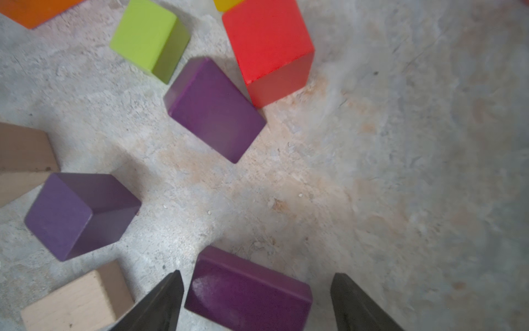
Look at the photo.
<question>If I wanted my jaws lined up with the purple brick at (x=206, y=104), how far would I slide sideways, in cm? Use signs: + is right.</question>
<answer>-2.4</answer>
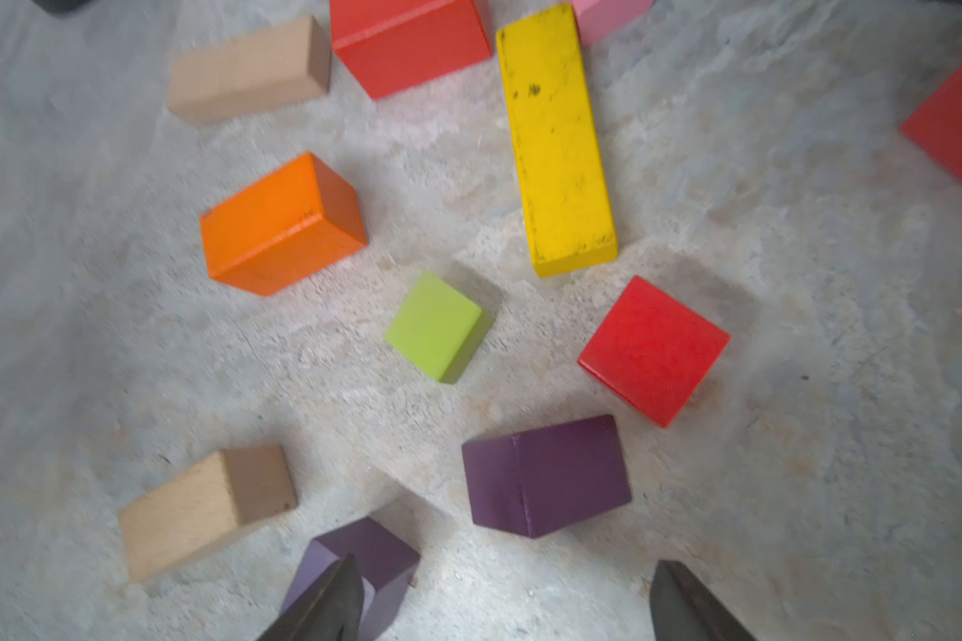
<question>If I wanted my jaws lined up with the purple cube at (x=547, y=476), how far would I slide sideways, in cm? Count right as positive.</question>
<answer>1.2</answer>
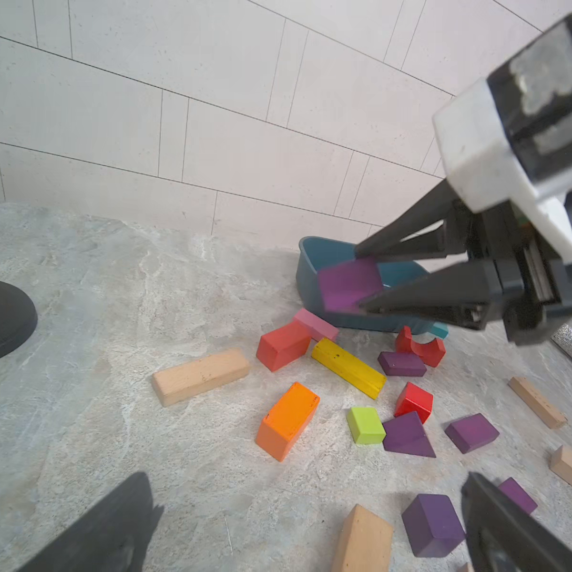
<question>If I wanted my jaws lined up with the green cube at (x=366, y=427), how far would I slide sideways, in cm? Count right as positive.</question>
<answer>5.7</answer>
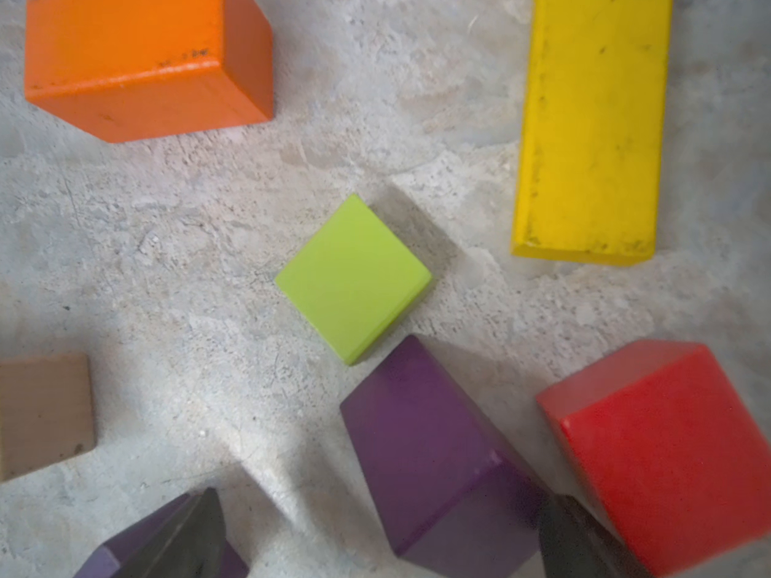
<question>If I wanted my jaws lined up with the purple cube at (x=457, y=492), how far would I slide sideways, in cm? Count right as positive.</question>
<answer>1.4</answer>
